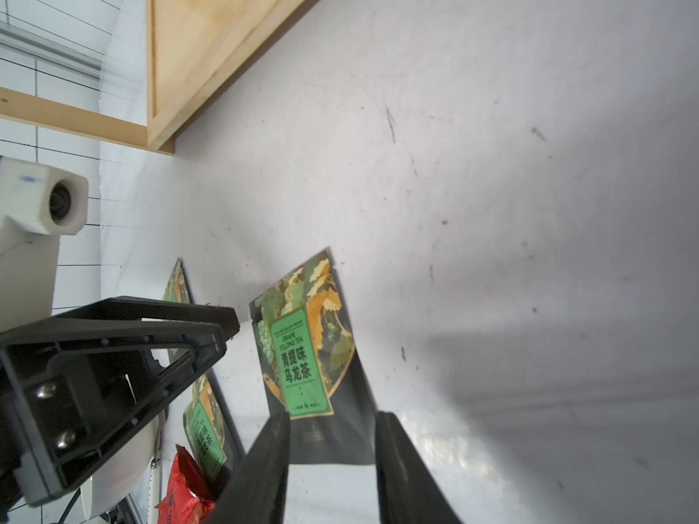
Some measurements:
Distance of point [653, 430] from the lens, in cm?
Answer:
7.3cm
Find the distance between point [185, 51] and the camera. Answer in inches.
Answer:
8.2in
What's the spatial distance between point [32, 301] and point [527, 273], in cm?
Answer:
19.7cm
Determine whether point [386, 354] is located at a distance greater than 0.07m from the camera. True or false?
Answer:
True
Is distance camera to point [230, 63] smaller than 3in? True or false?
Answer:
False
